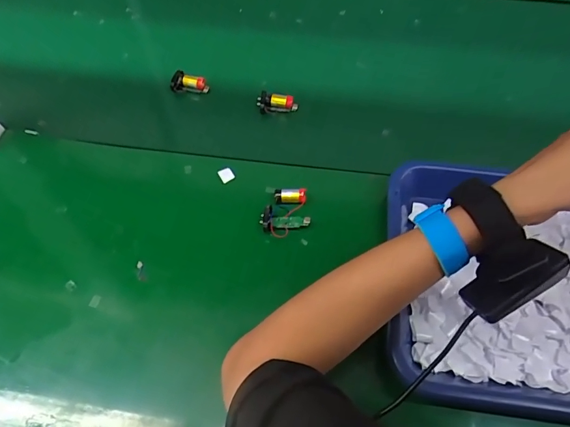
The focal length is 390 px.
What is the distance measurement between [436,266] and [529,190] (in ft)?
0.25

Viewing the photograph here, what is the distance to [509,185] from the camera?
0.830 feet

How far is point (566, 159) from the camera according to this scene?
0.25m

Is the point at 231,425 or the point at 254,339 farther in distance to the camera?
the point at 254,339

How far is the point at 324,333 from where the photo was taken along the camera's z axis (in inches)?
10.83

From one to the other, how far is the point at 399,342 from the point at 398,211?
139mm

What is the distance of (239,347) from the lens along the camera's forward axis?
316mm

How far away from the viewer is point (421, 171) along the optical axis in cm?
44.6

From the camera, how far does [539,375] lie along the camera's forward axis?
343 millimetres

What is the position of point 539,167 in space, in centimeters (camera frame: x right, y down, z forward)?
(16.6, -3.0, 25.3)

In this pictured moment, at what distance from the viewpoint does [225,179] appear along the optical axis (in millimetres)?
483

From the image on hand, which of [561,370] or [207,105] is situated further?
[207,105]

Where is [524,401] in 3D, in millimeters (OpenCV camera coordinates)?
(196, 154, 317)

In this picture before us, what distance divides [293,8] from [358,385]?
716 millimetres

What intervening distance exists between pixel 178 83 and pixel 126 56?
0.434 ft

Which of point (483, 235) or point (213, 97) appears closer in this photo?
point (483, 235)

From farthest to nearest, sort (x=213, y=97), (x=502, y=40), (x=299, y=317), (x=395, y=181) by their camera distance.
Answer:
1. (x=502, y=40)
2. (x=213, y=97)
3. (x=395, y=181)
4. (x=299, y=317)

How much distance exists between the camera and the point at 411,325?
1.214 feet

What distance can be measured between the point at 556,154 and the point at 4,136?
60.5 centimetres

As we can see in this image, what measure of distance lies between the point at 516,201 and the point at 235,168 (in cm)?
32.3

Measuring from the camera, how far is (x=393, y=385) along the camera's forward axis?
0.35m

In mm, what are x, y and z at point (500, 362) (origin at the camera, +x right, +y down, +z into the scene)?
(193, 134, 346)

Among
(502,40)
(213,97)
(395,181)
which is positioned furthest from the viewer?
(502,40)
